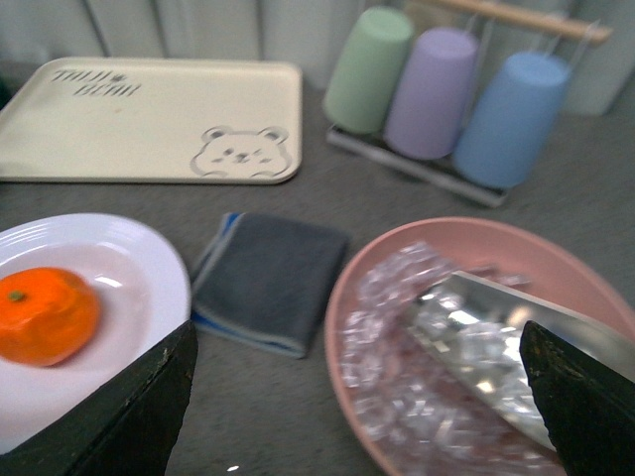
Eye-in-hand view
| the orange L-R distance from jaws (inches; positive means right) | -8 |
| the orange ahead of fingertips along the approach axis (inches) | 6 |
